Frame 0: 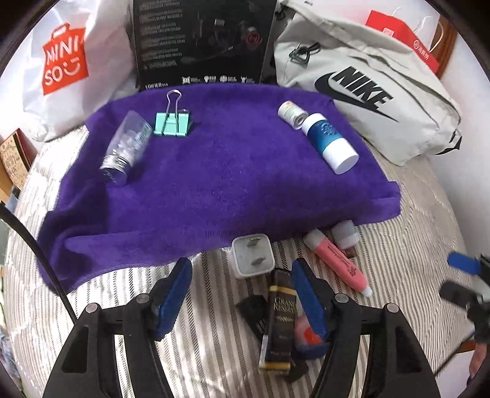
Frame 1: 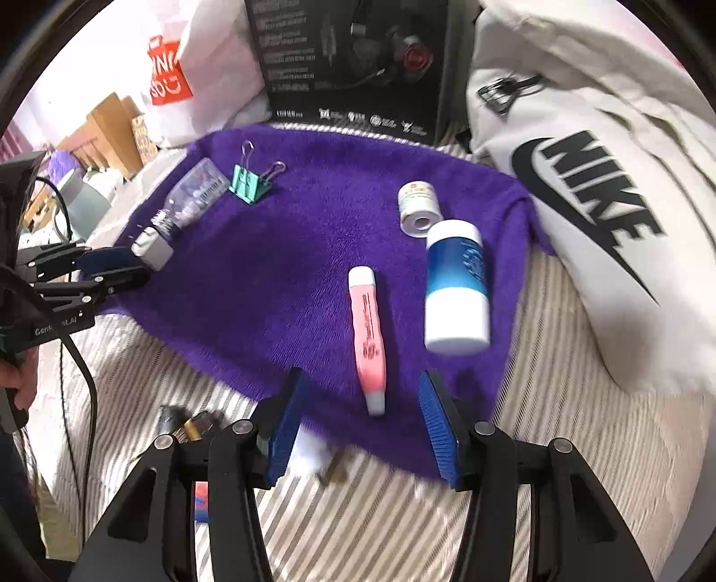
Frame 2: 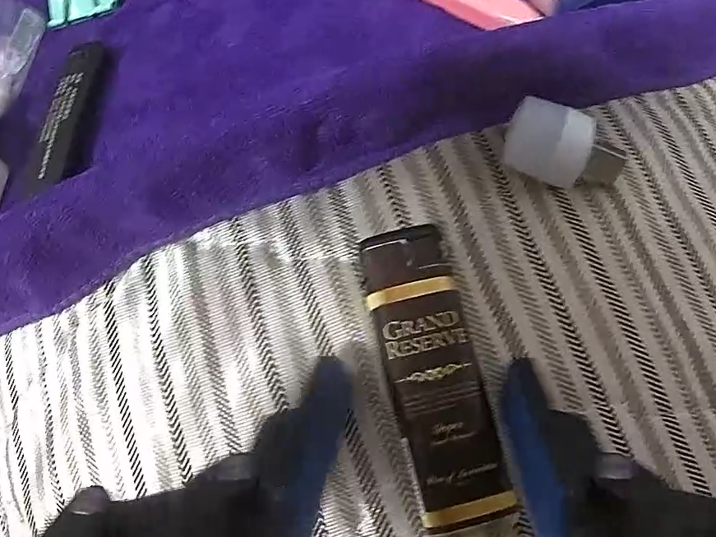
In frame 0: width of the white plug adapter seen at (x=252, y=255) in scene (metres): 0.03
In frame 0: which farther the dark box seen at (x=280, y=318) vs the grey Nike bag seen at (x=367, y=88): grey Nike bag
